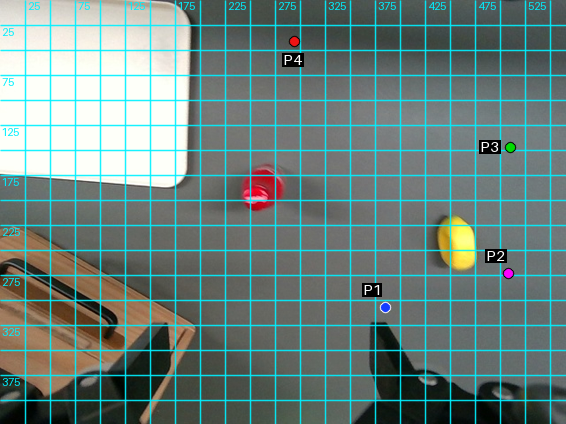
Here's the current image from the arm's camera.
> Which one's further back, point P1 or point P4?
point P1
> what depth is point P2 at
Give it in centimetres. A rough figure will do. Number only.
57
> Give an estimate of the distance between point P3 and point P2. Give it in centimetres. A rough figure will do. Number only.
21
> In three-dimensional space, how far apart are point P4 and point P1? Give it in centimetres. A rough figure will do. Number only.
45
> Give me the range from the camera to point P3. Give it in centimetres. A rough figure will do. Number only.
53
